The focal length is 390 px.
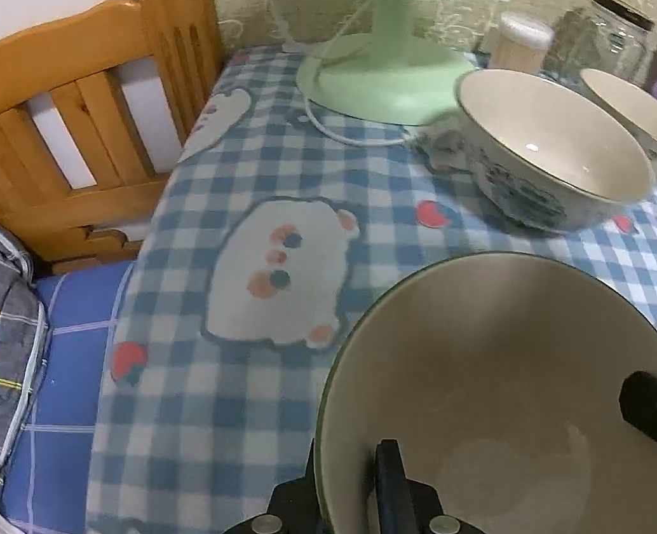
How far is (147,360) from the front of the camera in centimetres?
17.6

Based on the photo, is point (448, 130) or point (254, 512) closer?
point (254, 512)

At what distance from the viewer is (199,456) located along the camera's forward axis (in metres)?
0.148

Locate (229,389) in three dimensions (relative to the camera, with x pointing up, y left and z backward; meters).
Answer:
(-0.054, 0.046, -0.167)

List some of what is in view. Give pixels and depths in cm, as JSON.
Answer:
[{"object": "large floral bowl", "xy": [551, 152], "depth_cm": 22.8}, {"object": "smaller floral bowl", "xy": [640, 114], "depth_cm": 26.4}]

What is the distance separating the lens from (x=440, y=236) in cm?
22.2

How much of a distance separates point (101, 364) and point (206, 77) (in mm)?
404

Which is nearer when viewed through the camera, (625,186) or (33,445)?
(625,186)

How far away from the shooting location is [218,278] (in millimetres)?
204

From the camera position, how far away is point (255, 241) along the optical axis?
0.219 metres

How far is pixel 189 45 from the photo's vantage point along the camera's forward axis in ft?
1.182

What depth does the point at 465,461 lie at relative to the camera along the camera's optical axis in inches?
4.78

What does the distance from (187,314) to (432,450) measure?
136 mm

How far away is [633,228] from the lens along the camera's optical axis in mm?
236

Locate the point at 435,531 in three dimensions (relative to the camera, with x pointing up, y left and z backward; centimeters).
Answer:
(-5.2, -2.1, -6.3)

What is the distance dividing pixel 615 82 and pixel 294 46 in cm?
33.0

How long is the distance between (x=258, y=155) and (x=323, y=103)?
0.271 ft

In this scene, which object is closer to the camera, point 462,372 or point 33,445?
point 462,372
